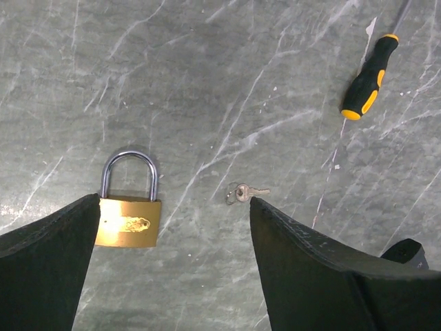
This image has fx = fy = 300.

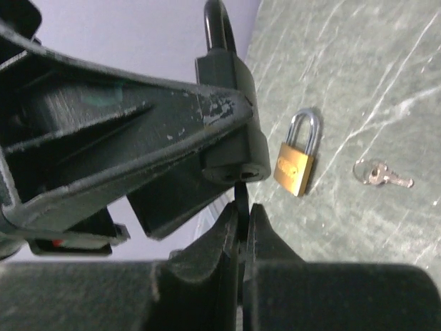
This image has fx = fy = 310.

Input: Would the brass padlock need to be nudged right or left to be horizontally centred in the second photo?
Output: left
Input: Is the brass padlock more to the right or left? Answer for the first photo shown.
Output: left
